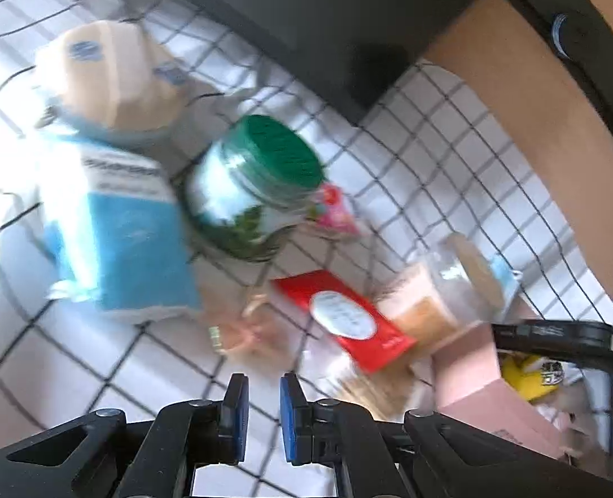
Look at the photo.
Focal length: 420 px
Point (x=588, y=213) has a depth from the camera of 48.4 centimetres.
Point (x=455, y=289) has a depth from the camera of 28.9 centimetres.
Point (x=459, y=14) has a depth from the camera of 29.2 centimetres.
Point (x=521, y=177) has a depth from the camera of 47.7 centimetres.
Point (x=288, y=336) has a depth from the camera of 27.4 centimetres.
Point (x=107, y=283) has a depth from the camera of 16.9 centimetres.
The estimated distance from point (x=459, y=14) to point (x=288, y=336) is 28.9 centimetres.
